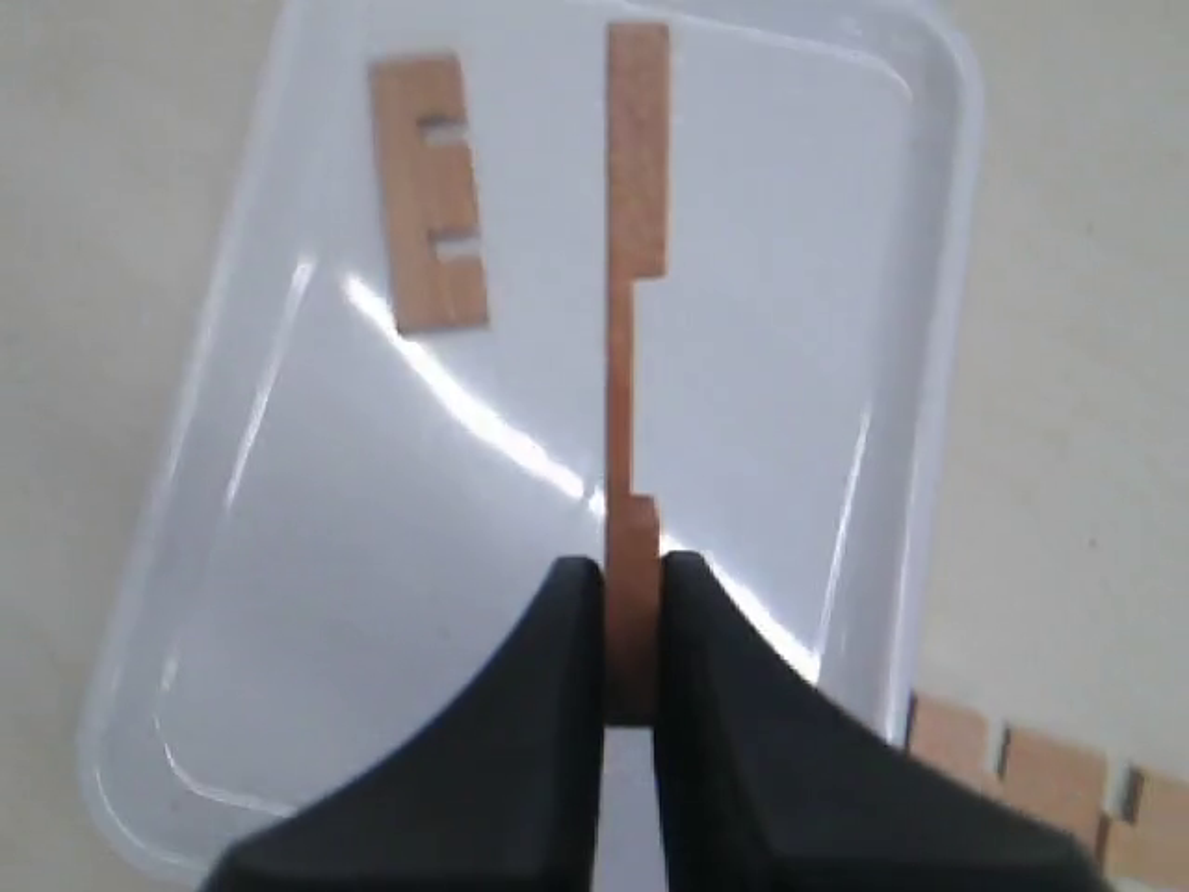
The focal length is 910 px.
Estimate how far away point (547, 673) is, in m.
0.09
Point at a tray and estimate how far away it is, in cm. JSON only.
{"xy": [368, 493], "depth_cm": 24.2}
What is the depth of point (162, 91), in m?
0.26
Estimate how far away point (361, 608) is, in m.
0.24
